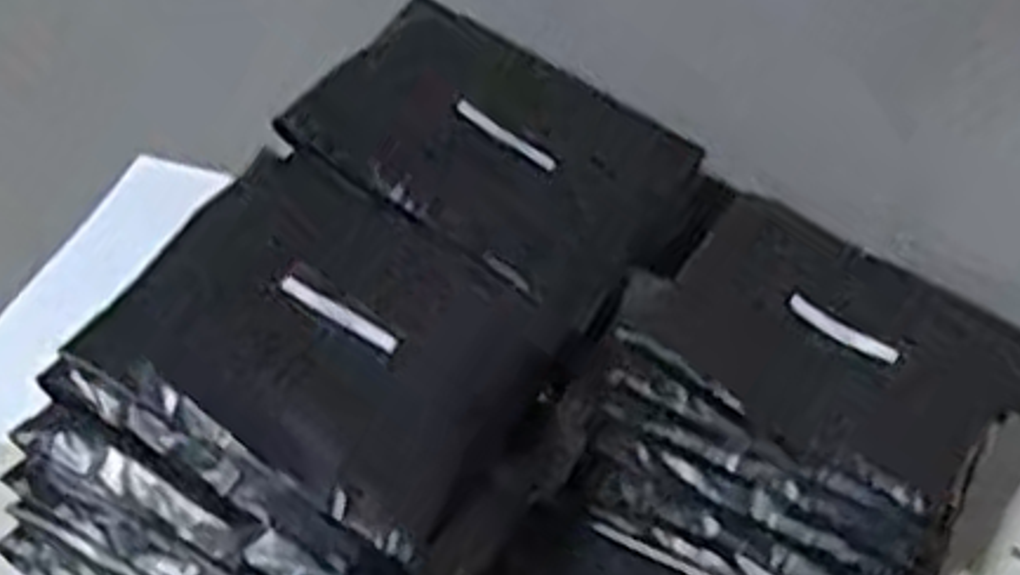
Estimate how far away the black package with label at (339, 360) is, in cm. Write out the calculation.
Edge pixels: (157, 256), (492, 464)
Real size ≈ 13.5 cm
Size in pixels = √((492 − 157)² + (464 − 256)²) = 394 px
Focal length ≈ 1430 px
Distance = focal length × real size ÷ size in pixels = 1430 × 13.5 ÷ 394 = 49.0 cm
